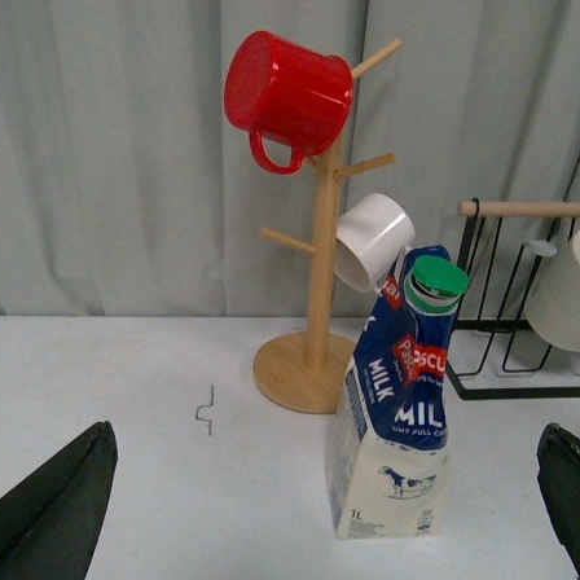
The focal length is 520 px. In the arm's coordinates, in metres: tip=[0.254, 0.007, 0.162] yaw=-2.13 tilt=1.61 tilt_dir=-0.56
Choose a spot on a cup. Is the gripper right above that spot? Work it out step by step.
Cup: at (289, 93)
Going straight down, the gripper lands: below the image
Offset right in the image: about 0.004 m
Offset up in the image: about 0.293 m
Image right, in the arm's axes = (cos(yaw), sin(yaw)) = (cos(-2.13), sin(-2.13)) = (-0.531, -0.848)
Image up, in the arm's axes = (-sin(yaw), cos(yaw)) = (0.848, -0.531)
Move = offset right * image right + offset up * image up = 0.004 * (-0.531, -0.848) + 0.293 * (0.848, -0.531) = (0.246, -0.159) m
Target = tip + move = (0.254, 0.007) + (0.246, -0.159) = (0.500, -0.152) m
Distance to move = sqrt(0.246^2 + (-0.159)^2) = 0.293 m
Lined up (within 0.02 m)? 0.293 >= 0.02, so no
